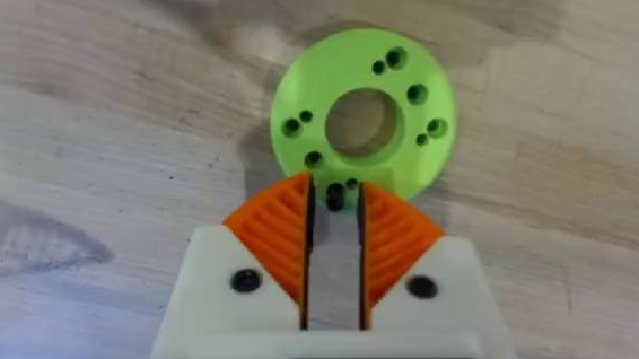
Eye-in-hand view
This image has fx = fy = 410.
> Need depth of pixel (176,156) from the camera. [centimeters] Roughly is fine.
22
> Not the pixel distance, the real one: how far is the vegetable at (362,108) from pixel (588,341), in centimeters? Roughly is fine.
21
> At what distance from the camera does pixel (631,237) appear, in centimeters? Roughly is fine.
24
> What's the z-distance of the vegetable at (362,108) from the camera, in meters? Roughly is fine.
0.21
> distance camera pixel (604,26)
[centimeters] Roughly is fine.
21
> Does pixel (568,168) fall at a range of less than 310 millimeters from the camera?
Yes
